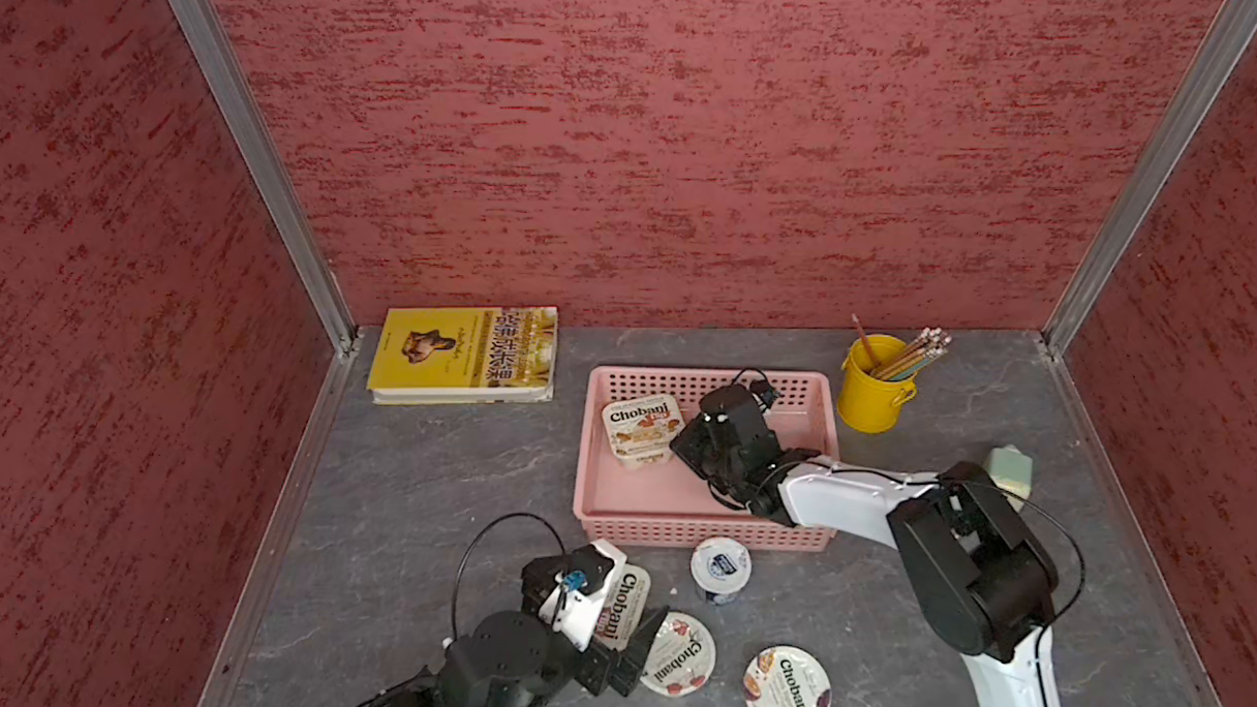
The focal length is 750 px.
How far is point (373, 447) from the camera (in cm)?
108.8
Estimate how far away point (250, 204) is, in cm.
100.7
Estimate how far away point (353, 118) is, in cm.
97.8
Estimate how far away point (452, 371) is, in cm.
113.2
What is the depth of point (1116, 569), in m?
0.976
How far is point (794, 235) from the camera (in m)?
1.121
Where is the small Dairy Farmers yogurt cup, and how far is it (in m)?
(721, 565), 0.904 m
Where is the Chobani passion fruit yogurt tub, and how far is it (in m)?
(788, 688), 0.816 m
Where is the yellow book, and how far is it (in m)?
(420, 356), 1.150 m
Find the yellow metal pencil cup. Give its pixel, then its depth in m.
(870, 403), 1.061 m
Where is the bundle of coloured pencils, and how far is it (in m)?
(928, 345), 0.992 m
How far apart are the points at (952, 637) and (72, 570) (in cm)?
79.7
